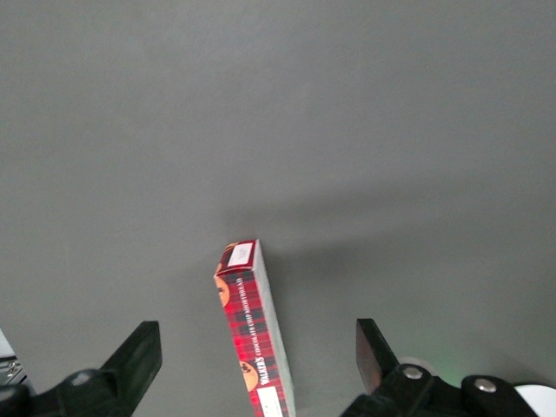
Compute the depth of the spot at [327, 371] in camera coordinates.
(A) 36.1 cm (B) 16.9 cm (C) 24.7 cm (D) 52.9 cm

(D) 52.9 cm

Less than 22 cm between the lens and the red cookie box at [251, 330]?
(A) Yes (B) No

(B) No

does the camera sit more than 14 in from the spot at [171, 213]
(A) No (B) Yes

(B) Yes

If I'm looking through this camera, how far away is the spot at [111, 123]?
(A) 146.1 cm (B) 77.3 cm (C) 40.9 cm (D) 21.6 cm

(C) 40.9 cm

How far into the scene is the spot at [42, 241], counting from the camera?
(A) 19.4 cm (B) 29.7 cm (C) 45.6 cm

(C) 45.6 cm

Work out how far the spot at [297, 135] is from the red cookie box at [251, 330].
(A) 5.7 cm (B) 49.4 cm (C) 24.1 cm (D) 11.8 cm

(C) 24.1 cm

